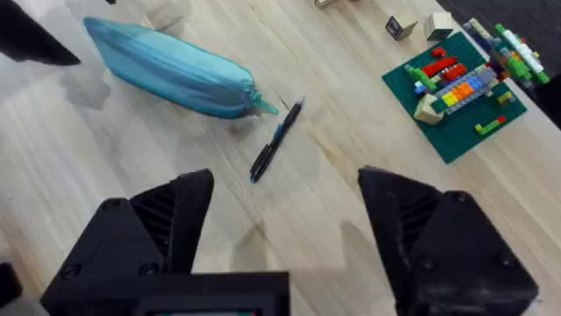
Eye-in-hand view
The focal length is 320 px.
- I need the length of the bag.
1: 3.7 in 2: 10.7 in 3: 6.3 in
- 2
- Please compute the straight-line distance between the black pen at (x=276, y=141) and the bag at (x=171, y=68).
1: 6.5 in 2: 11.6 in
- 1
- Which is closest to the camera between the bag and the black pen?
1: the black pen 2: the bag
- 2
